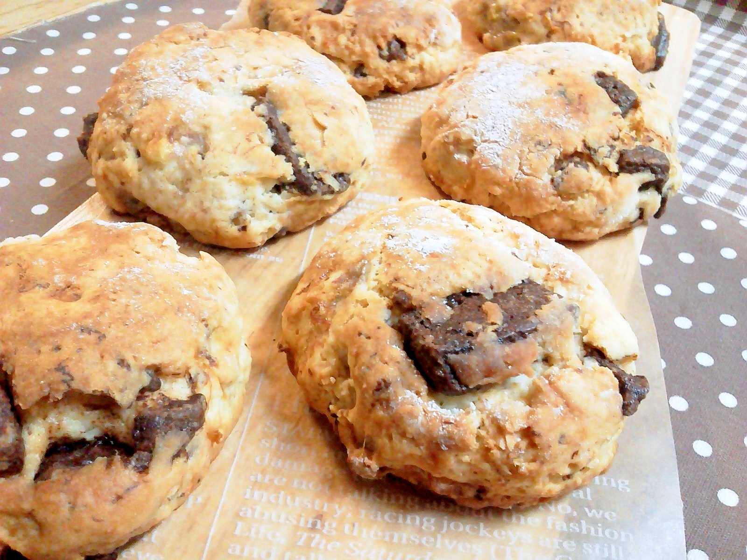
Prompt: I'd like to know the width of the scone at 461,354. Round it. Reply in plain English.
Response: The estimated width of the scone at 461,354 is 8 centimetres.

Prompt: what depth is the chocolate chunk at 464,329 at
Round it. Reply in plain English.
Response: Along the camera's viewing axis, the chocolate chunk at 464,329 is 19 centimetres out.

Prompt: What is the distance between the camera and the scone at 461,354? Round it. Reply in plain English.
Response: Along the camera's viewing axis, the scone at 461,354 is 19 centimetres out.

